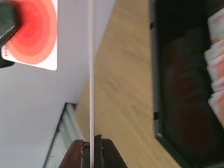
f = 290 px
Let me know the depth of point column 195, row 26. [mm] Roughly 293 mm.
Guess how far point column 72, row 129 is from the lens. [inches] Roughly 25.2 in from the viewpoint.
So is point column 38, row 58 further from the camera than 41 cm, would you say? Nope
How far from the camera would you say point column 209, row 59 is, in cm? Close to 28.0 cm.
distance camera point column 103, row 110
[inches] Maybe 20.4 in.
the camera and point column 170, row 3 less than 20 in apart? Yep
